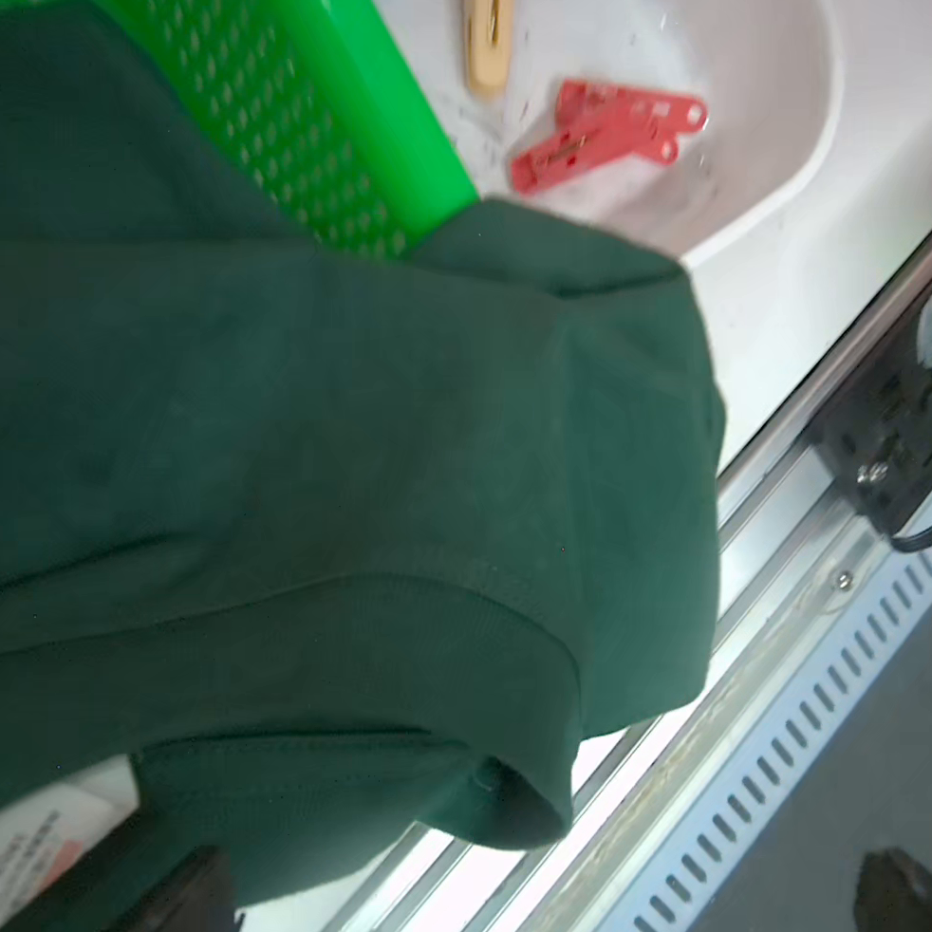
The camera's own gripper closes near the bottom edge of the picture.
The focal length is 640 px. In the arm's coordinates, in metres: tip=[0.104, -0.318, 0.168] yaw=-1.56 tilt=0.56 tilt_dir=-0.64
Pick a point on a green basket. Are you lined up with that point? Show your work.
Green basket: at (271, 45)
Spot straight below the gripper: (391, 650)
Gap right in the picture: about -0.036 m
Gap up in the picture: about 0.156 m
Picture right, in the arm's axes = (cos(yaw), sin(yaw)) = (cos(-1.56), sin(-1.56)) = (0.011, -1.000)
Picture up, in the arm's axes = (-sin(yaw), cos(yaw)) = (1.000, 0.011)
Move = gap right * picture right + gap up * picture up = -0.036 * (0.011, -1.000) + 0.156 * (1.000, 0.011) = (0.156, 0.038) m
Target = tip + move = (0.104, -0.318) + (0.156, 0.038) = (0.260, -0.280) m
Length of the move = sqrt(0.156^2 + 0.038^2) = 0.161 m
Lined up (within 0.02 m)? 0.161 >= 0.02, so no
